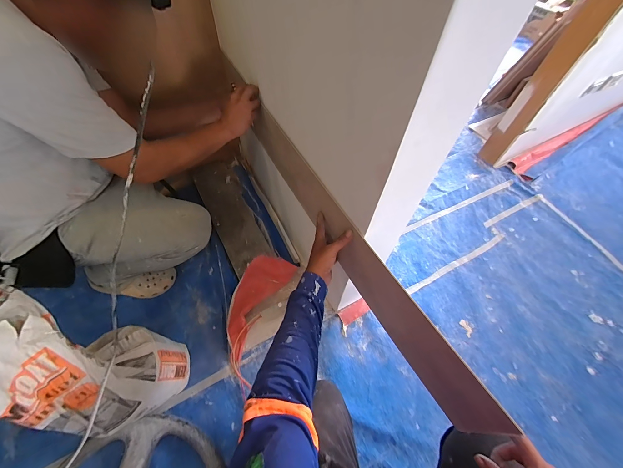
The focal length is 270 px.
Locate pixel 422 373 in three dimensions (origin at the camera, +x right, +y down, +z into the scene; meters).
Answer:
(0.222, 0.279, 0.546)

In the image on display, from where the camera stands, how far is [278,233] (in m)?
1.11

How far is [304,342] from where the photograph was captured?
47.7cm

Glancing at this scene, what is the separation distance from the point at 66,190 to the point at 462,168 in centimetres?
154.6

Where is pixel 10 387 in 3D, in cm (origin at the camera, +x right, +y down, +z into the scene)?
(-48.2, 24.5, 43.5)

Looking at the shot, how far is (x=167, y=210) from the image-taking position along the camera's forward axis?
0.69 meters

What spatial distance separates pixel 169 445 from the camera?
0.75 meters

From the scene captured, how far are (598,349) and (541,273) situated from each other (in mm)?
281

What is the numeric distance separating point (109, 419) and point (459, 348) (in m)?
0.98

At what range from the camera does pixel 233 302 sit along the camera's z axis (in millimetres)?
893

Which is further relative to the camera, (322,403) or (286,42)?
(322,403)

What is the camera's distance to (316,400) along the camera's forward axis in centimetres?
67.9

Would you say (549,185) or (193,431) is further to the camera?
(549,185)

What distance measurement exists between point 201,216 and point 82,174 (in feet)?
0.92

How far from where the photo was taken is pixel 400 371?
2.799 feet

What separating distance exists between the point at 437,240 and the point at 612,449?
752mm

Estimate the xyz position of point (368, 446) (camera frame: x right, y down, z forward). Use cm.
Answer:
(15.8, 58.7, 75.2)

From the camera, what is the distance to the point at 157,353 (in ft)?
2.33

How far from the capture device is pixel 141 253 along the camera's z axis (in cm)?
69.6

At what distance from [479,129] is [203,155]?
1.56 metres

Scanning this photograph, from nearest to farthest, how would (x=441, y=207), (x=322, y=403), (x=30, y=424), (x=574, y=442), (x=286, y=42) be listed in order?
(x=30, y=424), (x=286, y=42), (x=322, y=403), (x=574, y=442), (x=441, y=207)

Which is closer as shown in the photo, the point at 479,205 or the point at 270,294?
the point at 270,294

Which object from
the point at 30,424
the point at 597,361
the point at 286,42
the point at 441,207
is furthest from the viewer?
the point at 441,207
